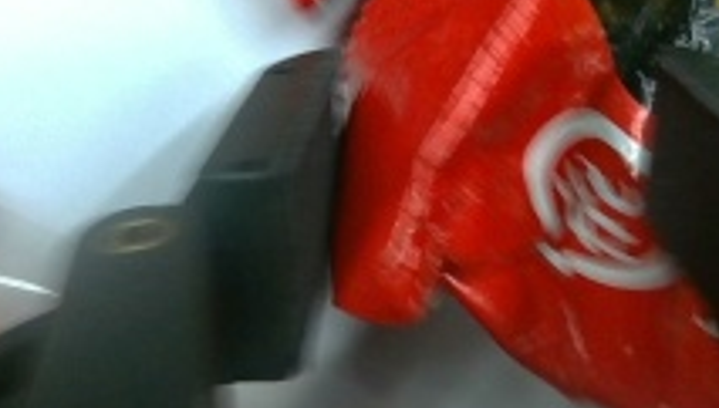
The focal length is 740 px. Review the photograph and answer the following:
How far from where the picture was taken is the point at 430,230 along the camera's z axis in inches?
3.20

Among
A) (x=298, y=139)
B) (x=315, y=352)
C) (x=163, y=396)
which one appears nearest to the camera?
(x=163, y=396)

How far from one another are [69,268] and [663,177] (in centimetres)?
6.6

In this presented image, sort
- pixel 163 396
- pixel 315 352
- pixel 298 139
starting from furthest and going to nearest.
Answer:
pixel 315 352 → pixel 298 139 → pixel 163 396

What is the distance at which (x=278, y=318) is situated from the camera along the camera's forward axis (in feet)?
0.25

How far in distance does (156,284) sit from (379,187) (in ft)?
0.08

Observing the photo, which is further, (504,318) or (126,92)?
(126,92)

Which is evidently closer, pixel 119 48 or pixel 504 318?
pixel 504 318

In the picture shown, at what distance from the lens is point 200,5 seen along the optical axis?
4.59 inches

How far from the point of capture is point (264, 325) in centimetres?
7.7

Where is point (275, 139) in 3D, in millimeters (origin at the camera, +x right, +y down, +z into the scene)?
(-9, -7, 78)

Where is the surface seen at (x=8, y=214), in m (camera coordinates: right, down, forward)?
(-0.048, 0.001, 0.108)

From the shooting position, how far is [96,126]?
4.39 inches

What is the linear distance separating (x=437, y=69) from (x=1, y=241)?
2.54 inches

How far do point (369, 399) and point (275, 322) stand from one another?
1.37 inches

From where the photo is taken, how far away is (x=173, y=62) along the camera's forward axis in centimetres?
11.4

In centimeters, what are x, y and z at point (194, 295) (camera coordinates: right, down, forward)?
(-1.4, 0.8, 6.5)

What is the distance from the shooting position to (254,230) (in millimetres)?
73

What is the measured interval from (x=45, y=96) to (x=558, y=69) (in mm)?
74

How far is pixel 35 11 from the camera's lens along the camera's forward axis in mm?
114

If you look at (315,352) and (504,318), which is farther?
(315,352)

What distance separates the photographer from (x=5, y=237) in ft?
0.35

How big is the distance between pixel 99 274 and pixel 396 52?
0.135 ft
